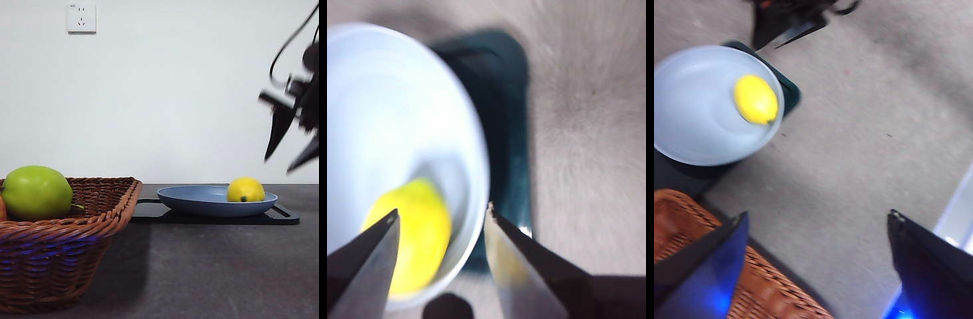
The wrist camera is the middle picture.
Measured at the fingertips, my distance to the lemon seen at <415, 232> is 0.05 m.
